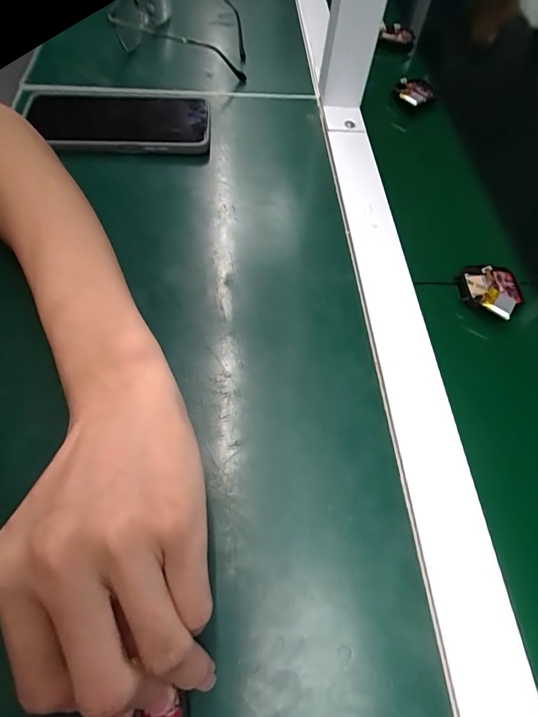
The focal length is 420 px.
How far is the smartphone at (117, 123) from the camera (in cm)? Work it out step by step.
Opposite edges: (25, 119), (210, 124)
Real span across the view ≈ 16.4 cm
Span in pixels = √((210 − 25)² + (124 − 119)²) = 185 px
Depth = focal length × real span ÷ span in pixels = 420 × 16.4 ÷ 185 = 37.2 cm
